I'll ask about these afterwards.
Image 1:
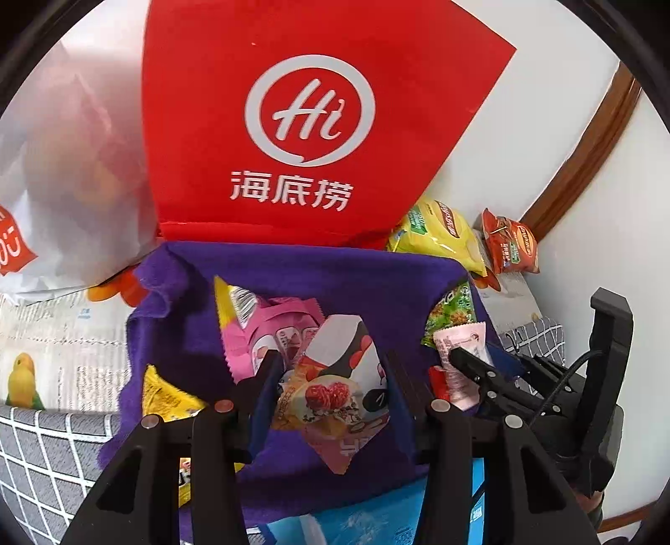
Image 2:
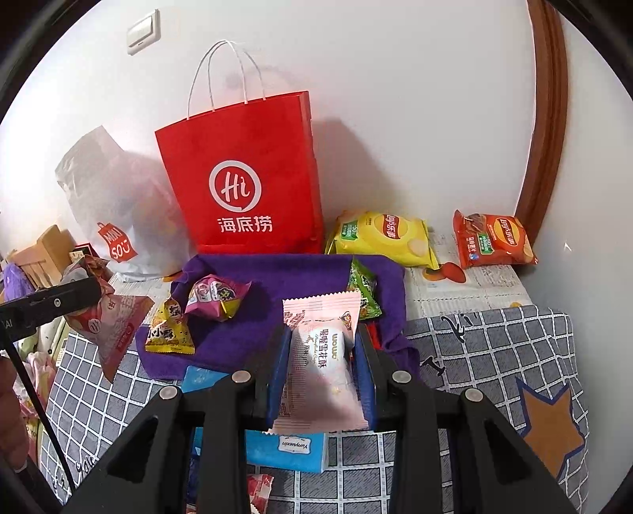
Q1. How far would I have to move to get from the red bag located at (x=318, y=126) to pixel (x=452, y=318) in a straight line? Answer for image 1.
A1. Measured in 3D, the distance from the red bag located at (x=318, y=126) to pixel (x=452, y=318) is 21.2 centimetres.

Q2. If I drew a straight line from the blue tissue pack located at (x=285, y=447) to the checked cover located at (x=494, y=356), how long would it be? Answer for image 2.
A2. The estimated distance from the checked cover located at (x=494, y=356) to the blue tissue pack located at (x=285, y=447) is 27.8 centimetres.

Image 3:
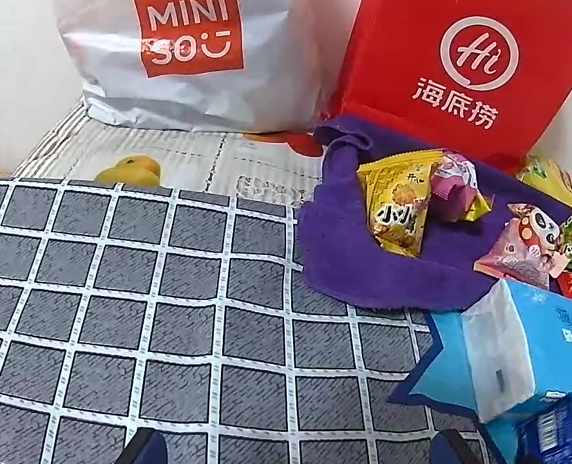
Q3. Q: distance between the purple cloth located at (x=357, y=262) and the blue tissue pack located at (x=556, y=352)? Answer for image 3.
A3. The Euclidean distance from the purple cloth located at (x=357, y=262) to the blue tissue pack located at (x=556, y=352) measures 13.9 centimetres.

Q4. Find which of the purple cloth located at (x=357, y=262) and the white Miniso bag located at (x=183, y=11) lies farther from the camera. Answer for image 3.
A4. In terms of distance to the camera, between the purple cloth located at (x=357, y=262) and the white Miniso bag located at (x=183, y=11) the larger belongs to the white Miniso bag.

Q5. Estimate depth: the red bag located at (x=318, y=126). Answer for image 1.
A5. The distance from the camera to the red bag located at (x=318, y=126) is 14.4 centimetres.

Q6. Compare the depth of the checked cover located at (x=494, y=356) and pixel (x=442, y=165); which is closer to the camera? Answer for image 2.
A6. Looking at the checked cover located at (x=494, y=356) and pixel (x=442, y=165), the camera sits closer to the checked cover located at (x=494, y=356).

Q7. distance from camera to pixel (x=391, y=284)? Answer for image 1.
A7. Pixel (x=391, y=284) sits 27.2 centimetres from the camera.

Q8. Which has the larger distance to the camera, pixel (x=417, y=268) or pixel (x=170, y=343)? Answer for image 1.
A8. Between pixel (x=417, y=268) and pixel (x=170, y=343), the object deeper in the scene is pixel (x=417, y=268).

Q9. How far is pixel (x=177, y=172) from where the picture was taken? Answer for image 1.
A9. The range from the camera to pixel (x=177, y=172) is 14.7 centimetres.

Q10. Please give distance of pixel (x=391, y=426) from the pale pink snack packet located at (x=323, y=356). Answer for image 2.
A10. distance from pixel (x=391, y=426) to the pale pink snack packet located at (x=323, y=356) is roughly 4.6 centimetres

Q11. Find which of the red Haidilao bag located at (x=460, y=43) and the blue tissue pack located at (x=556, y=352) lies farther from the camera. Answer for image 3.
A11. Of the red Haidilao bag located at (x=460, y=43) and the blue tissue pack located at (x=556, y=352), the camera is farther from the red Haidilao bag.

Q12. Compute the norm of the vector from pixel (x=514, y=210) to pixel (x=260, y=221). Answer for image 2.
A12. Going straight from pixel (x=514, y=210) to pixel (x=260, y=221) covers 55.5 centimetres.

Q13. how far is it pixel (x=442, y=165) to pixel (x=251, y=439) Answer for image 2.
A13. Going straight from pixel (x=442, y=165) to pixel (x=251, y=439) covers 50.2 centimetres.

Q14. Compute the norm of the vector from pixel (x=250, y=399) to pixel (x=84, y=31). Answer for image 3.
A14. In the real scene, pixel (x=250, y=399) and pixel (x=84, y=31) are separated by 34.8 centimetres, point to point.

